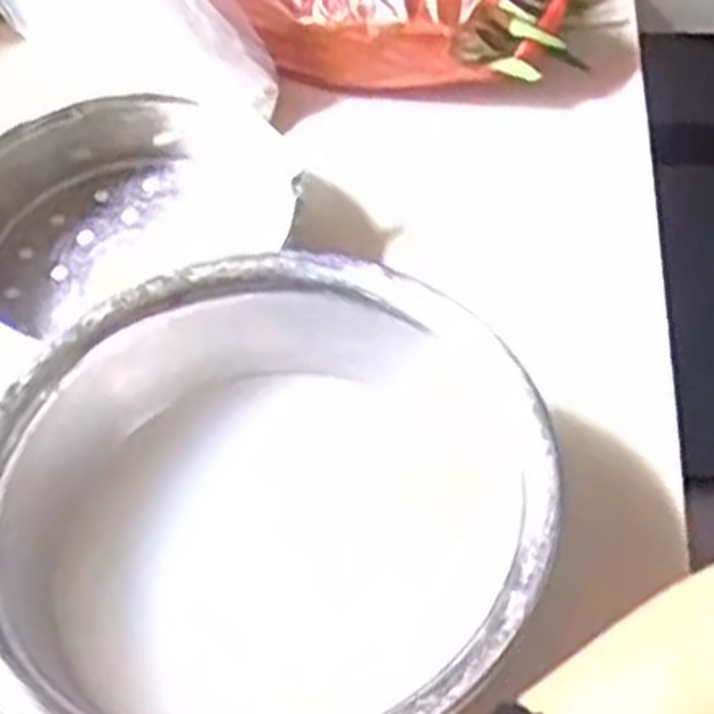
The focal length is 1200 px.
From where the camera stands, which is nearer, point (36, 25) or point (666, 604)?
point (666, 604)

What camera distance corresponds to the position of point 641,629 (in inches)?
13.63

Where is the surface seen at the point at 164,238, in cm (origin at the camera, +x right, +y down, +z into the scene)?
(-12.3, -7.6, 76.7)

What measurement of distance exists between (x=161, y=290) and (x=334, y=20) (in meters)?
0.272

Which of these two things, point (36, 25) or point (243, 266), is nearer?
point (243, 266)

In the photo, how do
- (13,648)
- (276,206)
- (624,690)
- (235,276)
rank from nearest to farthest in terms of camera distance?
1. (624,690)
2. (13,648)
3. (235,276)
4. (276,206)

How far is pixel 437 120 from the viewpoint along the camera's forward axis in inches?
31.61

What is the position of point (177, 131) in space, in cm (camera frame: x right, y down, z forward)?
(-12.1, -15.2, 80.7)

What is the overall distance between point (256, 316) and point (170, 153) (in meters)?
0.225

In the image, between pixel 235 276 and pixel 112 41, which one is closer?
pixel 235 276

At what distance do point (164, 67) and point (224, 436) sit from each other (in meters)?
0.271

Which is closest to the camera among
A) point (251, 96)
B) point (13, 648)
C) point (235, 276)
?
point (13, 648)

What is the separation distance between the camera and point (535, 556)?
515 millimetres

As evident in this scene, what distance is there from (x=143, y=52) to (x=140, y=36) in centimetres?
1.1

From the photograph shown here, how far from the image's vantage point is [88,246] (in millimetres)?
786

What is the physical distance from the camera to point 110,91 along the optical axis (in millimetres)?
808

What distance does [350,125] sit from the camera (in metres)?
0.799

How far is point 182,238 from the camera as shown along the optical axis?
76.1 cm

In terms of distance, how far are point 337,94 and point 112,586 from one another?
38.0 centimetres

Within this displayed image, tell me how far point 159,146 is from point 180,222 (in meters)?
0.073

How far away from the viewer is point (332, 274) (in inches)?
24.42

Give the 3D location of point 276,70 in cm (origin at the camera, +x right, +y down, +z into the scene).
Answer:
(-5.6, -19.7, 82.1)

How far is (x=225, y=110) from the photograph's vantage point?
79.7 centimetres
